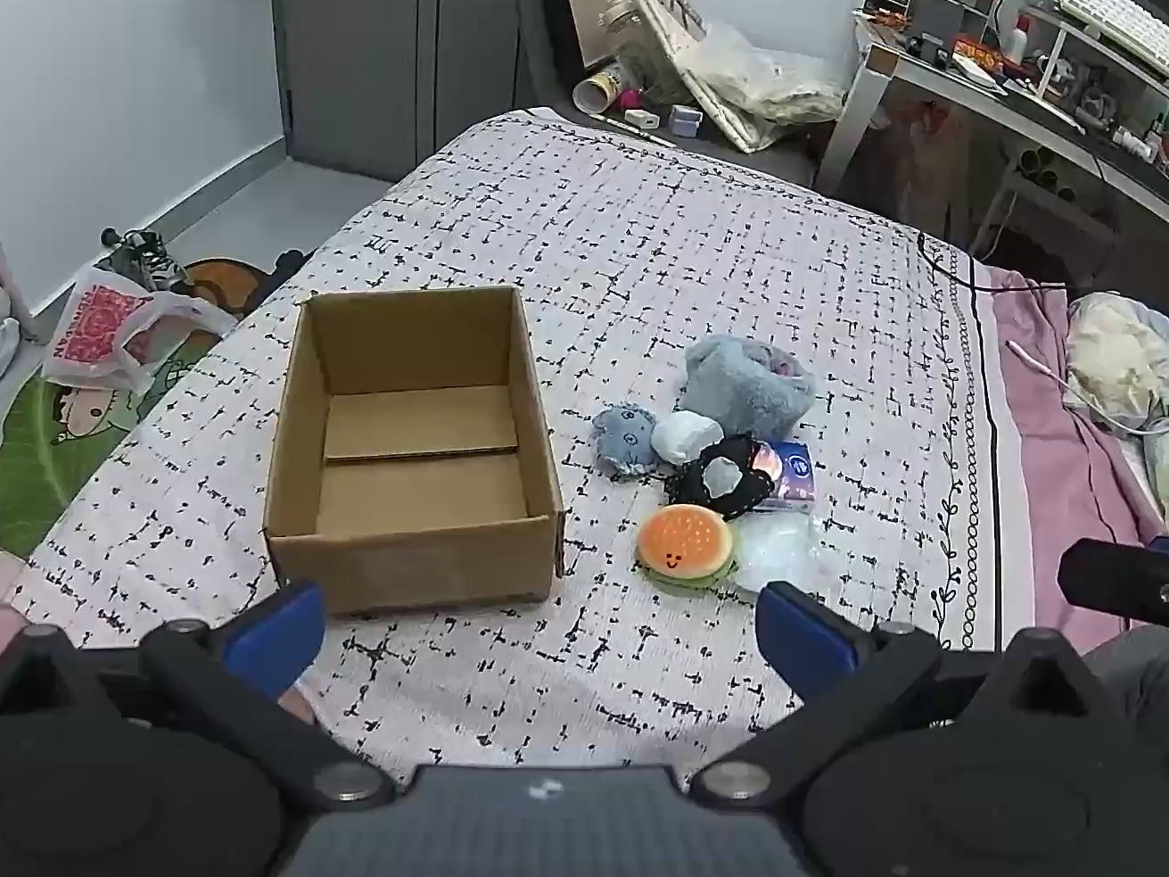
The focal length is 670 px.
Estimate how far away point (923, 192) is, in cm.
97.7
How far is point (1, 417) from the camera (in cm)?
98.0
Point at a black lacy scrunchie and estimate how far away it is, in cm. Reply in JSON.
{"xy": [721, 481], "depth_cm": 40.8}
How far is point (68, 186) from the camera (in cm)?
106.0
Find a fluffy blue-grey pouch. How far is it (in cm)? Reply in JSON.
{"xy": [745, 375], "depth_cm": 44.0}
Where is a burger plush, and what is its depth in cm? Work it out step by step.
Location: (686, 544)
Edge pixels: (636, 546), (735, 546)
Size in the image = 735 - 636 = 99 px
Physical size: about 6.0 cm
Distance from the camera = focal length * physical size / size in the image = 670 * 6.0 / 99 = 40.6 cm
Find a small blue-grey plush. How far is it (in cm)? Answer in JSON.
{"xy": [624, 438], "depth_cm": 46.2}
